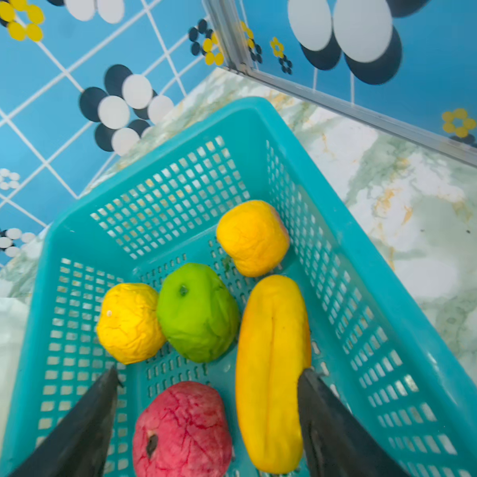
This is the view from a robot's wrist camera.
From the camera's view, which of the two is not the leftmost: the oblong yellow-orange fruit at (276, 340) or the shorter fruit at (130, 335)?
the oblong yellow-orange fruit
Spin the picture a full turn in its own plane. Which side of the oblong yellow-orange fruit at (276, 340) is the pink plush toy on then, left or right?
left
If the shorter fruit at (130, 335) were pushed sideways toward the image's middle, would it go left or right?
right
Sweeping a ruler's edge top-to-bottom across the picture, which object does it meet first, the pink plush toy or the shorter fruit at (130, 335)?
the shorter fruit
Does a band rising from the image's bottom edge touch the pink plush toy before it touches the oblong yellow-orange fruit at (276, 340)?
yes
